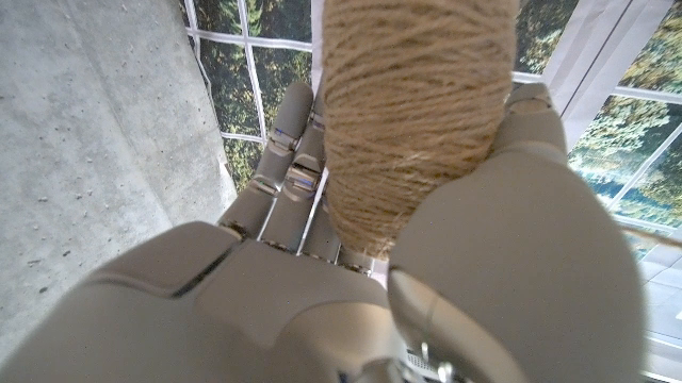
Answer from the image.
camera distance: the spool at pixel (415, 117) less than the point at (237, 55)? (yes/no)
Yes.
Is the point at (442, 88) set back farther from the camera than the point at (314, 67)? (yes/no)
No.
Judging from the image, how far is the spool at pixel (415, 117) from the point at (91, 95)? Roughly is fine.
Around 571 mm.
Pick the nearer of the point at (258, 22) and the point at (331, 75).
The point at (331, 75).
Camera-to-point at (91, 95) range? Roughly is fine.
Around 396 mm.
